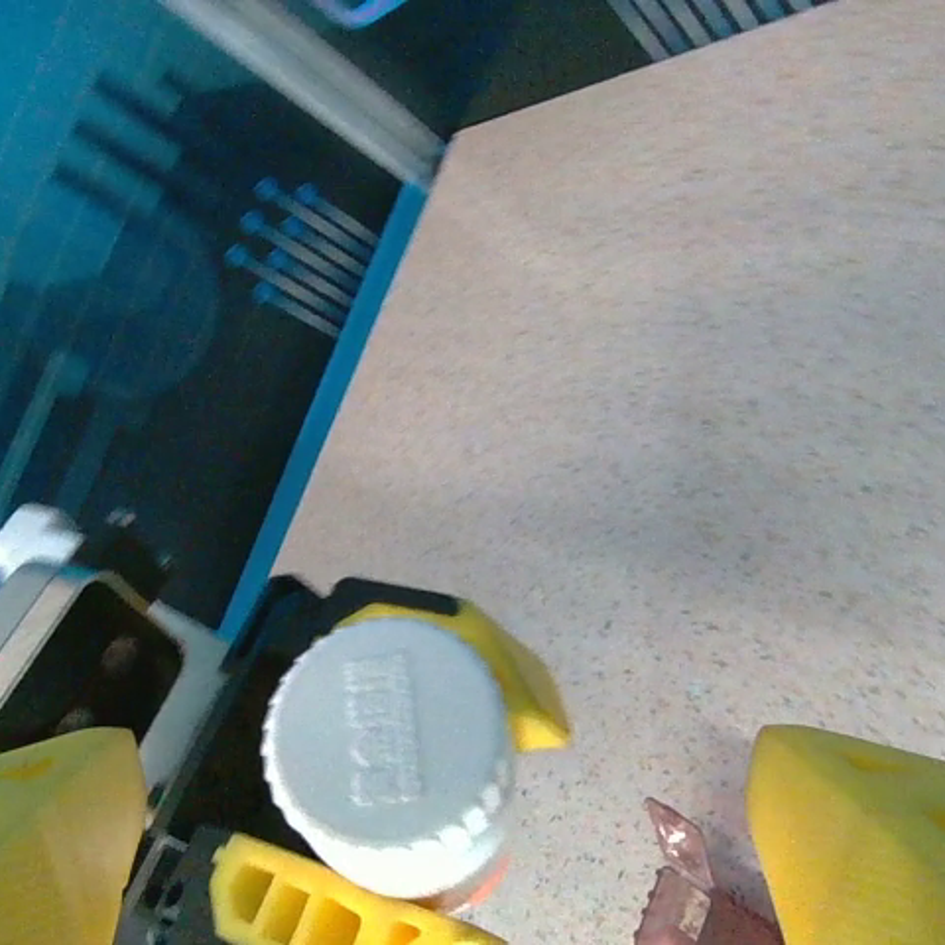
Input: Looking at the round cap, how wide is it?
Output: around 1.6 inches
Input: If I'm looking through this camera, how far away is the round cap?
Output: around 4.9 inches
